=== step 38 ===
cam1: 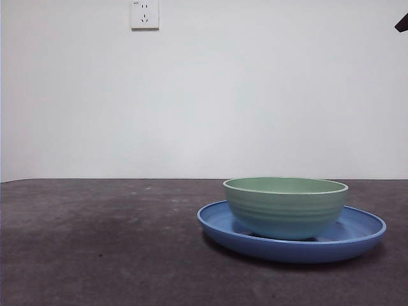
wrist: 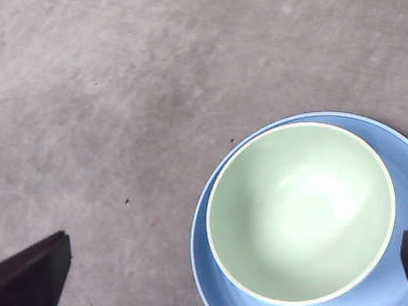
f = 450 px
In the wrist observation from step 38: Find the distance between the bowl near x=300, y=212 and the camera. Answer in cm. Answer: 37.1 centimetres.
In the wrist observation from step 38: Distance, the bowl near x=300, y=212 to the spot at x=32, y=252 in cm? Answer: 28.7 centimetres.
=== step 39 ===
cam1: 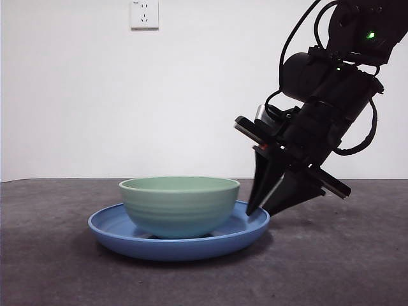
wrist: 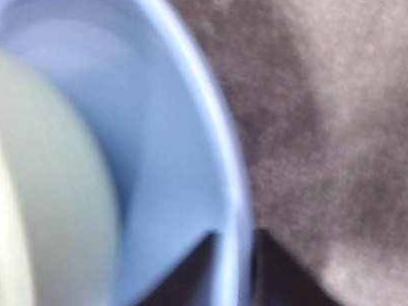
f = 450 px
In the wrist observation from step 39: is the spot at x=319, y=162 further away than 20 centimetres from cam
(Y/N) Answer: N.
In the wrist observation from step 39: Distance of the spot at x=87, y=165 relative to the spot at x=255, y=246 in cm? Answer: 5.0 centimetres.
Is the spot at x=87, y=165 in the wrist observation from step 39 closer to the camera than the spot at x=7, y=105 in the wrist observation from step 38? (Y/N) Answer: Y.
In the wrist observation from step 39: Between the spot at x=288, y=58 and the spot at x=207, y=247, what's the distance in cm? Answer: 5.6 centimetres.
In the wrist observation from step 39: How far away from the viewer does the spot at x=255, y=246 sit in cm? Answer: 11.8 centimetres.
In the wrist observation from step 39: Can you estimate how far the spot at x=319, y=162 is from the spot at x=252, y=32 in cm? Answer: 4.2 centimetres.
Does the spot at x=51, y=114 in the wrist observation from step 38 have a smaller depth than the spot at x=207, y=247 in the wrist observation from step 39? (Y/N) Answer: N.
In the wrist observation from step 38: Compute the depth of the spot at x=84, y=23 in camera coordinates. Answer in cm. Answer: 63.8 centimetres.
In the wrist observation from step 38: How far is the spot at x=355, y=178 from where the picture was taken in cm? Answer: 35.4 centimetres.
